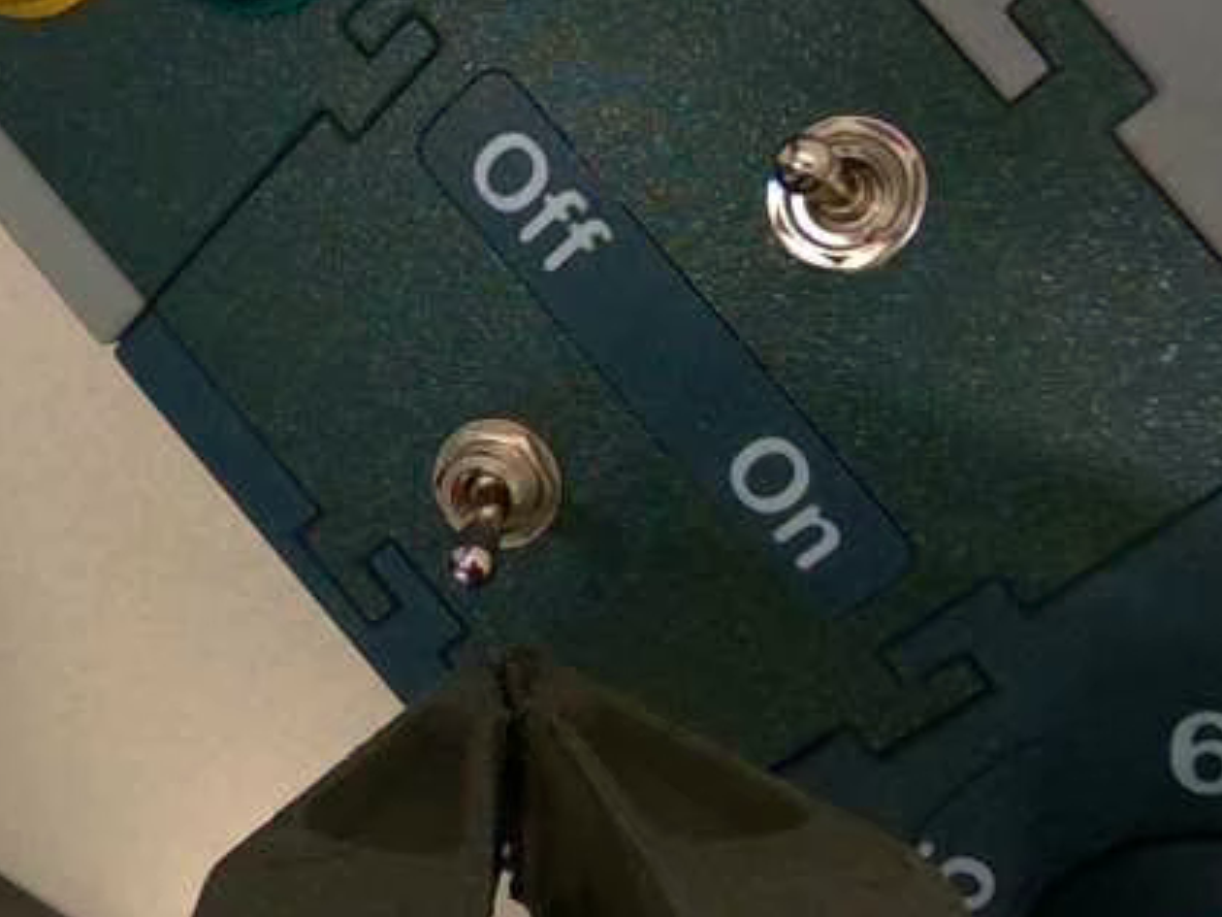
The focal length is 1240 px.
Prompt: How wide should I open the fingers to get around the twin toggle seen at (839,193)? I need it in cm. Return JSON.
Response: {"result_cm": 1.8}

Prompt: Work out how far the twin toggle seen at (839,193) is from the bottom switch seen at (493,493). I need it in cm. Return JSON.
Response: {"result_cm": 5.6}

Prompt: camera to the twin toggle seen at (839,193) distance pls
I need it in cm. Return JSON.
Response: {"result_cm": 14.0}

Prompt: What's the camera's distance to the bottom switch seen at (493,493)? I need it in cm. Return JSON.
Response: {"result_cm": 16.3}

